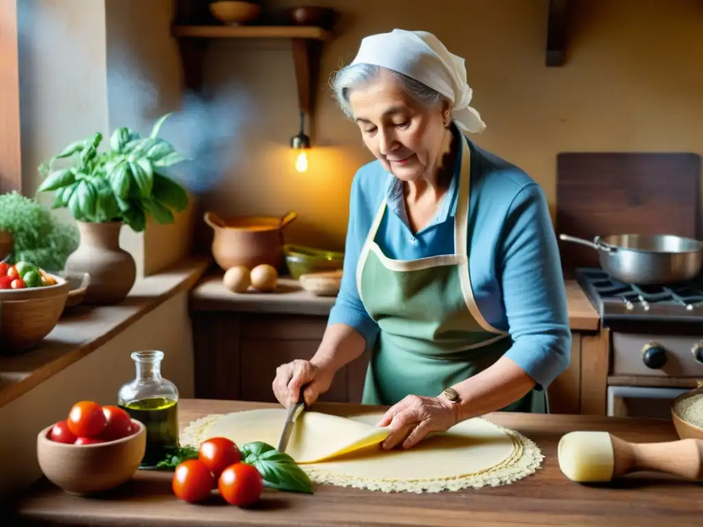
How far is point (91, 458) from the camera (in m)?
1.174
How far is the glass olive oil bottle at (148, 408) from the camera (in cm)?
131.2
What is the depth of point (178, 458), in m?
1.309
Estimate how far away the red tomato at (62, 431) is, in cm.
119.1
